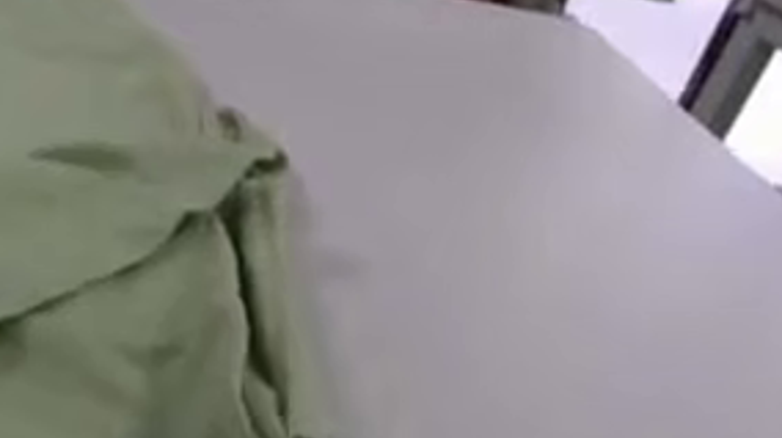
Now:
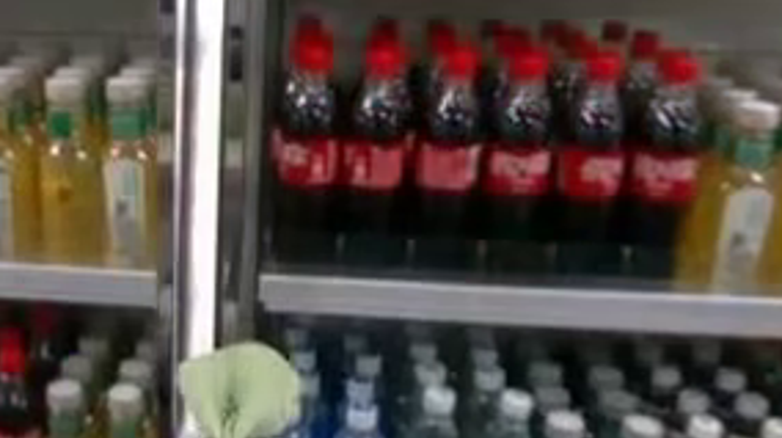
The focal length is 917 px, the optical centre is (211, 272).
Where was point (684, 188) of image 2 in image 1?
out of view
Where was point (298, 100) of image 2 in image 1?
out of view
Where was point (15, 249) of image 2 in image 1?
out of view
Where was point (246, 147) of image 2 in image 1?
out of view
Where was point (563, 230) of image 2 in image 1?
out of view
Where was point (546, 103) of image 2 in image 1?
out of view
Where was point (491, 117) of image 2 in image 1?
out of view
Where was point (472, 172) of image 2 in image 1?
out of view
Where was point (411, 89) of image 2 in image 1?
out of view
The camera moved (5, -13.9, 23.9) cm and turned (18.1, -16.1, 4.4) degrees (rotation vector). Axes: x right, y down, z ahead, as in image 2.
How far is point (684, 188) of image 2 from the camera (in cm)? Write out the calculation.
Same point in image 1: out of view, so can't triangulate
Estimated depth: about 90.5 cm
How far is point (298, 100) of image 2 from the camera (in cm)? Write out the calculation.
Same point in image 1: out of view, so can't triangulate
Estimated depth: about 92.0 cm
